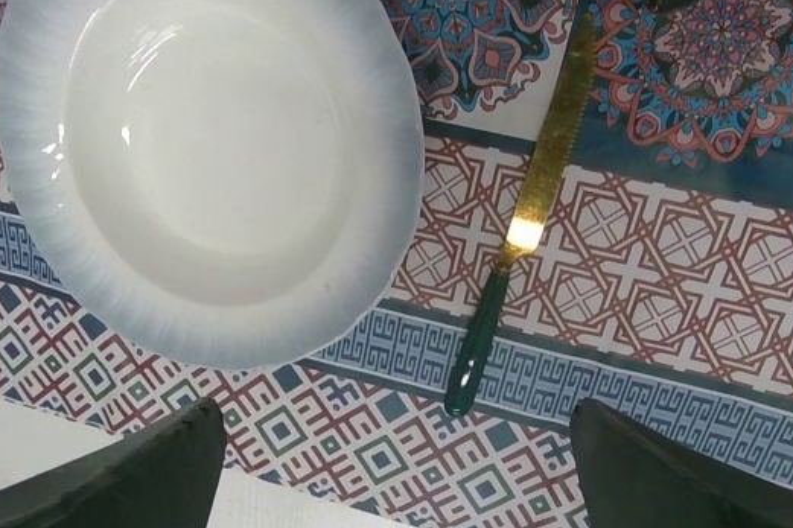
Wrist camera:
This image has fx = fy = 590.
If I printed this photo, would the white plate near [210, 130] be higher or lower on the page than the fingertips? higher
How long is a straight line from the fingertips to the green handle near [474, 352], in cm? about 15.9 centimeters
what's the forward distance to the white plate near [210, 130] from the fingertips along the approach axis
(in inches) about 7.2 inches
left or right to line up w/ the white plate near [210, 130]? left
